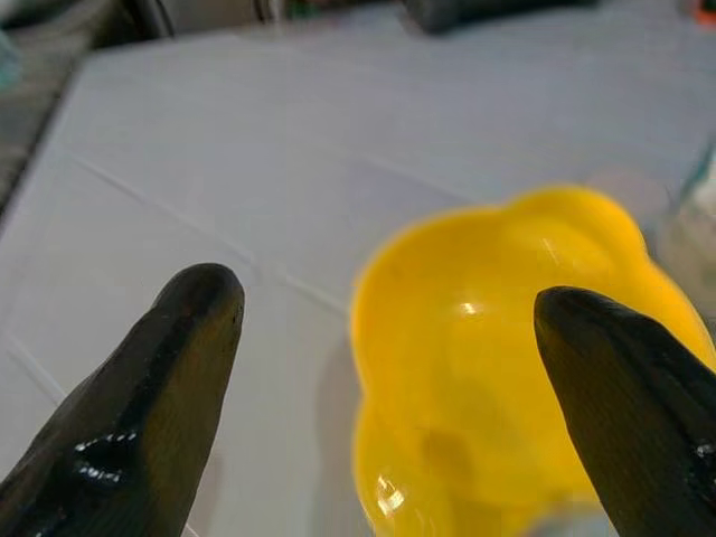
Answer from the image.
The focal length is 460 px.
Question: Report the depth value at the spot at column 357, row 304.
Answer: 15.6 centimeters

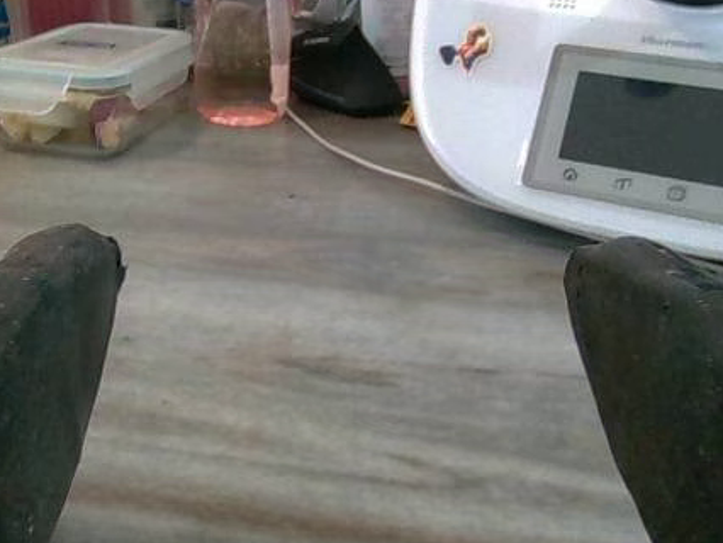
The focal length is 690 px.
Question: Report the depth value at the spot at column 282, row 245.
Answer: 35.6 centimeters

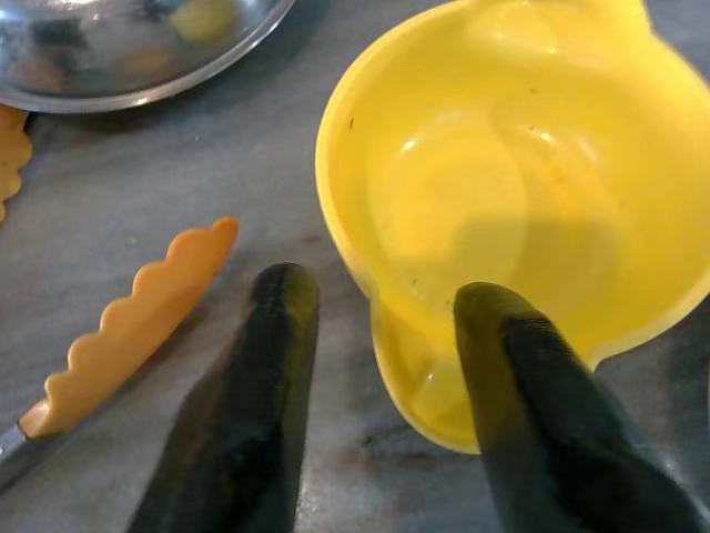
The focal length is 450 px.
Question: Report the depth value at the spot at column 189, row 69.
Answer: 17.1 centimeters

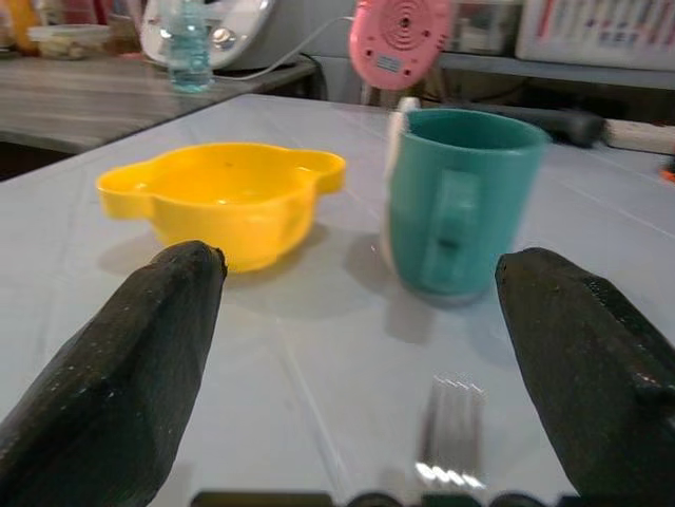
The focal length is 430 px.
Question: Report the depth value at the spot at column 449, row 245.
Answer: 19.5 centimeters

